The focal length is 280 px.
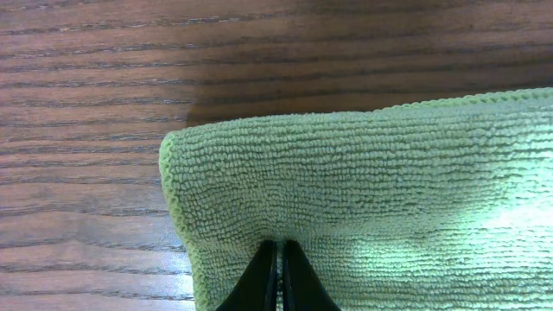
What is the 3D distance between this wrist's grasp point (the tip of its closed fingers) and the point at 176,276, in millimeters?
38

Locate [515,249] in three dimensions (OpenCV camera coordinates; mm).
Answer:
(72, 28, 85)

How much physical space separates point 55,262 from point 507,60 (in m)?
0.17

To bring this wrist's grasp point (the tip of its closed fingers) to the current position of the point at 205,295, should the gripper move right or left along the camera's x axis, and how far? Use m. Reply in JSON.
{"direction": "left", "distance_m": 0.023}

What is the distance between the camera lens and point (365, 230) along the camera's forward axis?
3.26 inches

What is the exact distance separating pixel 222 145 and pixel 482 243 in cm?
8.3

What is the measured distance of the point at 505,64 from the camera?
0.279ft

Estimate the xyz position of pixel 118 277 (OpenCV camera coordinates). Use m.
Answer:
(-0.059, 0.045, 0.101)

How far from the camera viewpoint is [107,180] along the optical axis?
9.5 centimetres

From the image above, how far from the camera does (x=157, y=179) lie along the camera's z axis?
0.304 ft

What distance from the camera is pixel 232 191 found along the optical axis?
0.262 ft

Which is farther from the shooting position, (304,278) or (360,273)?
(360,273)

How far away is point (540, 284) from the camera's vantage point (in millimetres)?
86

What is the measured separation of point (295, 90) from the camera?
8.8 cm

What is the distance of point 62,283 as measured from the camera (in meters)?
0.10

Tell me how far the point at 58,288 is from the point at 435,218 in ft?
0.43

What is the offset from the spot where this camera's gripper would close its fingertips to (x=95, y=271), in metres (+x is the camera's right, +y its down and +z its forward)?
(-0.066, 0.009, 0.006)

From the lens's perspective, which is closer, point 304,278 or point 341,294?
point 304,278

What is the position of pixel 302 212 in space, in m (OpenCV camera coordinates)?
(0.007, 0.016, 0.081)

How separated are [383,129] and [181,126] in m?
0.06

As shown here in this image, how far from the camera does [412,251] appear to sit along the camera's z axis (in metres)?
0.09

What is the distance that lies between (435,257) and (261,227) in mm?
55

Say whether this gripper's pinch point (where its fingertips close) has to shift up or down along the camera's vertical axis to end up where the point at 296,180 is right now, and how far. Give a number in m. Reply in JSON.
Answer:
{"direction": "up", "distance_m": 0.027}

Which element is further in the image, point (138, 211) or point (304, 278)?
point (138, 211)
